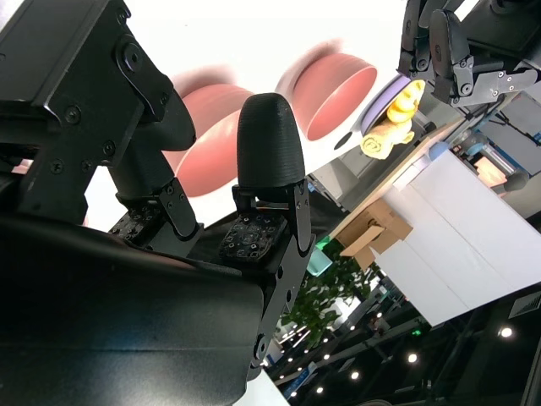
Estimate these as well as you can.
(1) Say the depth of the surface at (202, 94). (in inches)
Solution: 11.4 in.
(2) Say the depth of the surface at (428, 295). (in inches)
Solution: 96.9 in.
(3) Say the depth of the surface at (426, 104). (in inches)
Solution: 83.7 in.
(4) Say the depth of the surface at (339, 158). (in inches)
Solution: 84.2 in.
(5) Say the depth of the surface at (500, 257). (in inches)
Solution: 82.1 in.
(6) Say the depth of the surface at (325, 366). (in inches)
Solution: 191.6 in.
